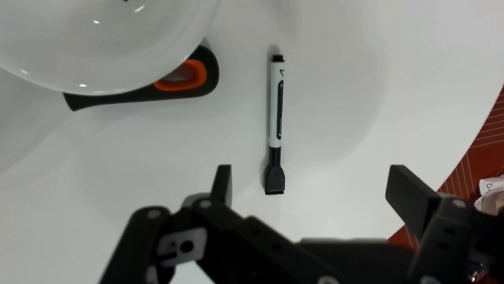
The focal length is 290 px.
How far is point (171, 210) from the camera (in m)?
0.277
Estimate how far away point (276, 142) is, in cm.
25.5
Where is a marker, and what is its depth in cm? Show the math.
Location: (273, 174)
Endpoints: (274, 55), (274, 194)
Span in pixels = 194 - 55 = 139 px
True span ~ 12.6 cm
Distance from the camera = focal length * true span / span in pixels = 290 * 12.6 / 139 = 26.3 cm
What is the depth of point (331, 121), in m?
0.260
